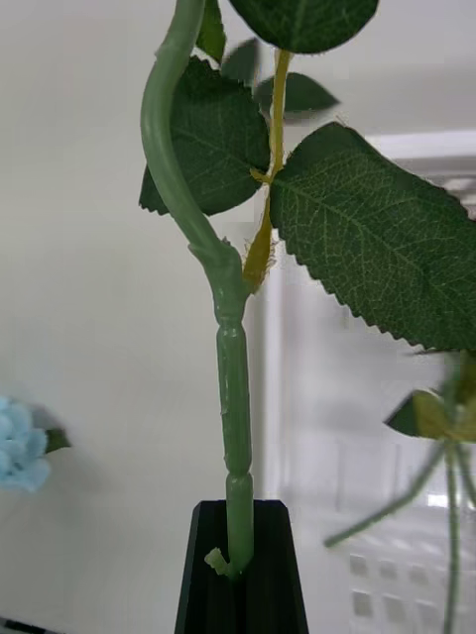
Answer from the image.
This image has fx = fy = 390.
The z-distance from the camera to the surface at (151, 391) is 41.1 centimeters.
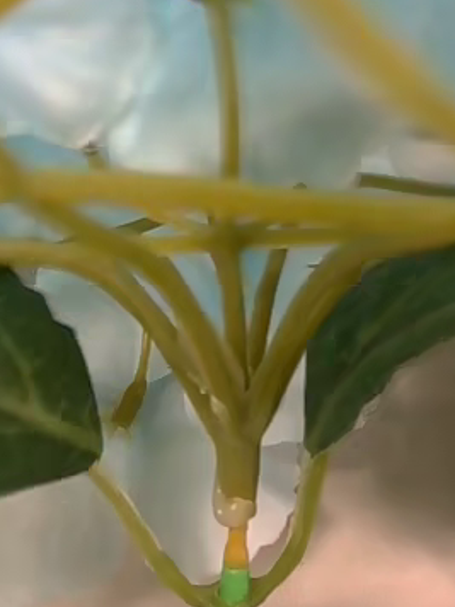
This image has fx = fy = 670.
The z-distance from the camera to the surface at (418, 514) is 10.7 centimeters.
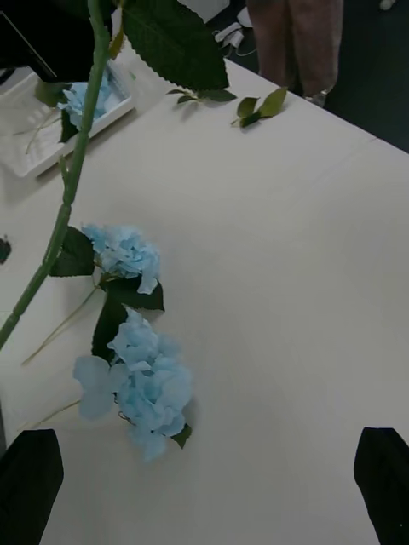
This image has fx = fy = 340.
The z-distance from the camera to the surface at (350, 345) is 38.2 centimeters.
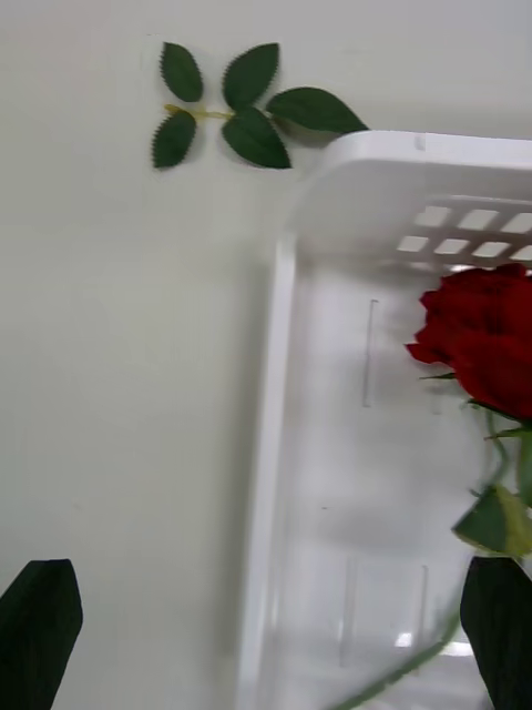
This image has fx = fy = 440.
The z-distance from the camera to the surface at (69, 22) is 33.4 centimeters.
